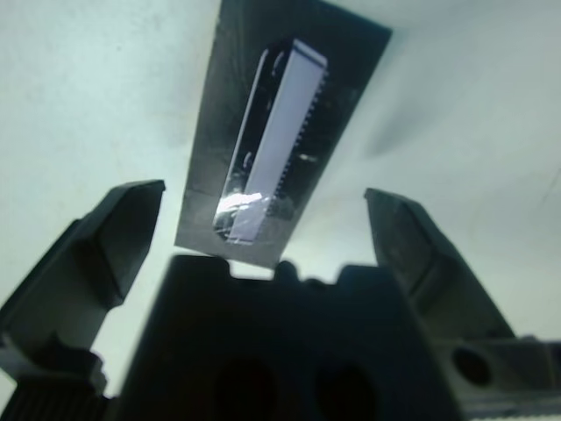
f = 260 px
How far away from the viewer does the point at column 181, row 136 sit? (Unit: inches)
5 in
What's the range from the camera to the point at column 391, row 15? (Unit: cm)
10 cm
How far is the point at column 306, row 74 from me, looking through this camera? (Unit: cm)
9 cm
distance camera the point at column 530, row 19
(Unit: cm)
10 cm
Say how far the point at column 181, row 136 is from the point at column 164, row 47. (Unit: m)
0.04 m
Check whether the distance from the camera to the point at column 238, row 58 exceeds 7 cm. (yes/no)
Yes
